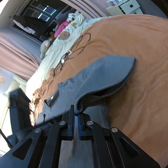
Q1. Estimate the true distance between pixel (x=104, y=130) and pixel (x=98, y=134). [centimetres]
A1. 1.3 centimetres

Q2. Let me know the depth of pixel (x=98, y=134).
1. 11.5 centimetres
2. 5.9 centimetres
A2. 2

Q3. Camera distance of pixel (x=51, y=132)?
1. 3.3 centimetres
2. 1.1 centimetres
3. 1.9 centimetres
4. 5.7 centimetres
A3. 4

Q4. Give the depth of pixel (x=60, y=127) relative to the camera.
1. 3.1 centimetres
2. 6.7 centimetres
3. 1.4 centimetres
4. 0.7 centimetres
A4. 2

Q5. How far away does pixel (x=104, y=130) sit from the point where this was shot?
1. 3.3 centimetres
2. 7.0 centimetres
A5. 2

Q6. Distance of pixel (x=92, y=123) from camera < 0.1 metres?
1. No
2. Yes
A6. 2

